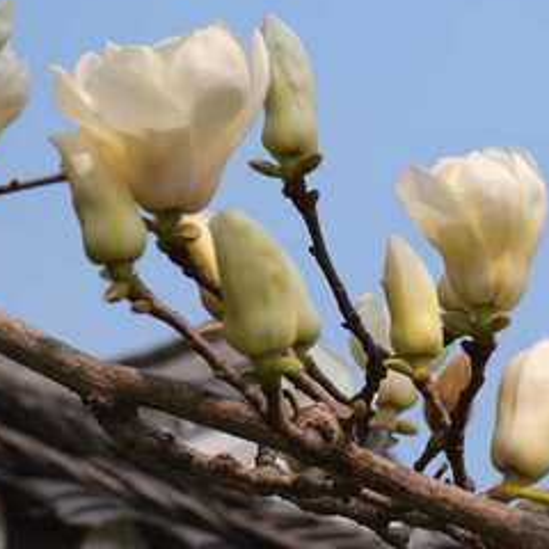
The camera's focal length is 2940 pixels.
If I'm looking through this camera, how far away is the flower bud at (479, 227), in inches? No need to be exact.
The flower bud at (479, 227) sits about 46 inches away.

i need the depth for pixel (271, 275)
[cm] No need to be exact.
I'd say 108 centimeters.

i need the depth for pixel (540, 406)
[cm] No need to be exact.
About 119 centimeters from the camera.

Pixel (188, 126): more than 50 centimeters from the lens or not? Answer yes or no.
yes

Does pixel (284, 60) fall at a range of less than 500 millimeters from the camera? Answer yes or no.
no

